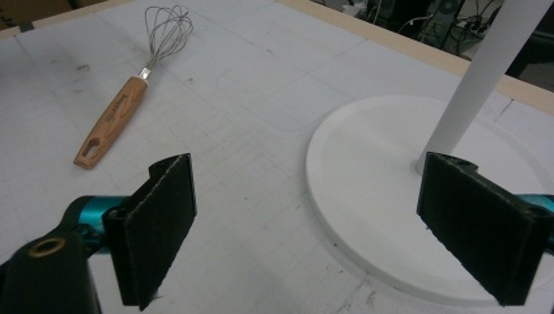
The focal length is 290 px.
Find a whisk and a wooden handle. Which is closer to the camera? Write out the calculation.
Whisk: pixel (167, 22), depth ≈ 46.5 cm
Wooden handle: pixel (110, 124), depth ≈ 28.0 cm
Compare the depths: 28.0 < 46.5
Closer to the camera: wooden handle
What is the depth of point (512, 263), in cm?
6.5
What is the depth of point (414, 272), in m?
0.184
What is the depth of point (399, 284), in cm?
18.4
